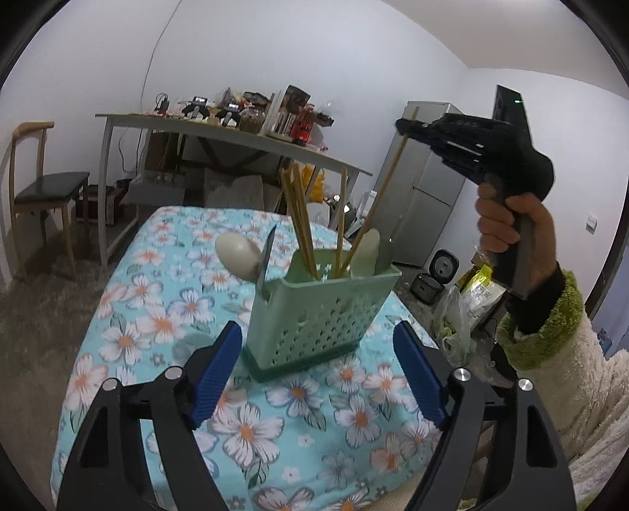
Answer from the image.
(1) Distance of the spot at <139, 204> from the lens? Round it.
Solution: Measured from the camera, the spot at <139, 204> is 91 centimetres away.
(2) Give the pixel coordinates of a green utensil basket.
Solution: <315, 311>
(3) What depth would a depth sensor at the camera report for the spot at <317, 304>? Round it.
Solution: The z-distance from the camera to the spot at <317, 304> is 23 centimetres.
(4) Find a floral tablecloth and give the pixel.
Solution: <157, 315>
